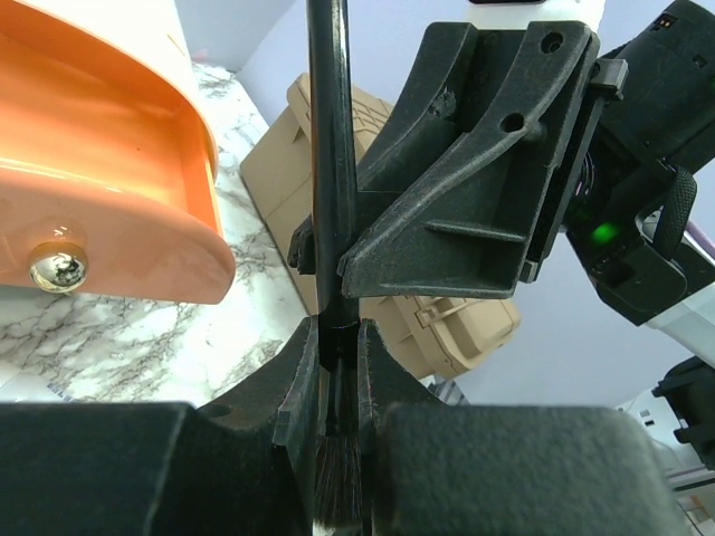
If you stretched a string from point (608,143) straight to point (208,398), how long would it be? [m] -> 0.411 metres
Checking: how far is point (208,398) from my camera right now? [m] -> 0.448 metres
how far between point (591,249) and point (45,208)
[m] -> 0.276 metres
Estimate depth: point (488,173). [m] -> 0.157 metres
Depth reading at point (608,143)? [m] -> 0.230 metres
Can you tell how far point (591,249) is from the camera? [m] -> 0.259 metres
camera distance: point (112,38) less than point (180,45)? Return a boolean. -> true
How far is point (488,173) away from point (112,38)? [m] -> 0.201 metres
